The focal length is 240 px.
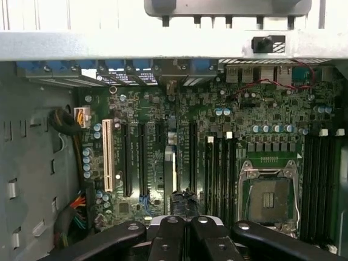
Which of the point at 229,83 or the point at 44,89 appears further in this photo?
the point at 229,83

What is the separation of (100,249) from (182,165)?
214 mm

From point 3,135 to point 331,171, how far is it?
0.347 metres

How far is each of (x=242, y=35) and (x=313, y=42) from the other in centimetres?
4.2

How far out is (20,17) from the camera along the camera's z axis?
295 millimetres

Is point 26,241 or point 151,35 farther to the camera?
point 26,241

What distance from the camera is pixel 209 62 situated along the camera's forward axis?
0.166 metres

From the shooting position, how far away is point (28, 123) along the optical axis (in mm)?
194

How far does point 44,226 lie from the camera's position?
8.55 inches

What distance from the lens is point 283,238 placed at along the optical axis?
0.303ft

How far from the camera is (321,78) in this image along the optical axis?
27.0 centimetres

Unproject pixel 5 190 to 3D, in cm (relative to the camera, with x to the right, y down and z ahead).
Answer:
(-11.9, 4.2, 16.6)

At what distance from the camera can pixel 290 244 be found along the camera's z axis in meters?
0.088

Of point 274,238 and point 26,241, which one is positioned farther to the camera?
point 26,241

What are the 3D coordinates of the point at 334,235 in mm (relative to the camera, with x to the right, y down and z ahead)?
(206, 135, 308)

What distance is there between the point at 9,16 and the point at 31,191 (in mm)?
236

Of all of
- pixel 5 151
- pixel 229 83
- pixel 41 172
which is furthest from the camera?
pixel 229 83

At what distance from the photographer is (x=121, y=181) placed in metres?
0.294

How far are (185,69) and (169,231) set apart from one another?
11.8 cm

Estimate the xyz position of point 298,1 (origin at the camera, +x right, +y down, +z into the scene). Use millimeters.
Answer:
(149, -154, 282)

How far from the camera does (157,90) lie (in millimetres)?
287

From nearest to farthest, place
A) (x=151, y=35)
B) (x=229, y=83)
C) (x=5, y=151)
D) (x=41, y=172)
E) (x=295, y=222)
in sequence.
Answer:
1. (x=151, y=35)
2. (x=5, y=151)
3. (x=41, y=172)
4. (x=229, y=83)
5. (x=295, y=222)

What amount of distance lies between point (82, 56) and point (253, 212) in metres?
0.269
